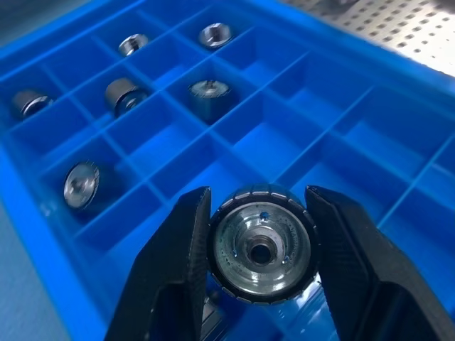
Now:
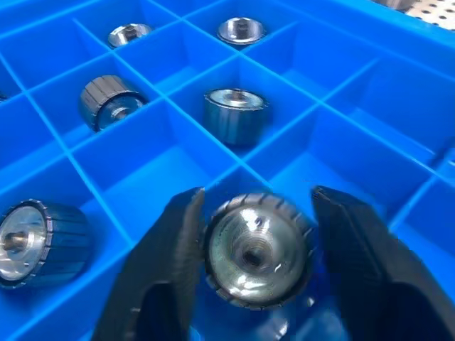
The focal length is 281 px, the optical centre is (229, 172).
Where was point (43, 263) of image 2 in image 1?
[93, 197]
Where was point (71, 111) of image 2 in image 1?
[97, 105]
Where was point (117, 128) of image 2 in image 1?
[130, 114]
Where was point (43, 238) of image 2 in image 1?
[93, 183]
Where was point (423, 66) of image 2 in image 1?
[333, 57]
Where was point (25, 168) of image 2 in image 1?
[71, 146]
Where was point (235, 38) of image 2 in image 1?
[211, 41]
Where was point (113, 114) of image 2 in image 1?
[127, 104]
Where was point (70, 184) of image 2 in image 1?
[103, 152]
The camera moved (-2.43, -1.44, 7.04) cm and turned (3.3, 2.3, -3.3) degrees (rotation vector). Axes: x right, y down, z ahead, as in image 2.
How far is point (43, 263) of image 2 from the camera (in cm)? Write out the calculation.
In image 1: (93, 197)
Lens distortion: small
With the camera's turn undone = (93, 197) rotated by (-3.3, -2.3, 3.3) degrees = (76, 206)
Shift in y = 206 - 263 = -57 px
Pixels from centre = 206 - 172 = 34 px
Depth = (focal length * move down - pixels from centre * move ahead) / shift = (281 * (-1.44) - 34 * 7.04) / (-57) = (-404.64 - 239.36) / (-57) = -644 / (-57) = 11.3 cm
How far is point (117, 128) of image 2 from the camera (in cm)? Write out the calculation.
In image 1: (130, 114)
Lens distortion: small
With the camera's turn undone = (130, 114) rotated by (-3.3, -2.3, 3.3) degrees = (121, 124)
Shift in x = 121 - 117 = 4 px, too small to triangulate
Depth ~ 13.4 cm
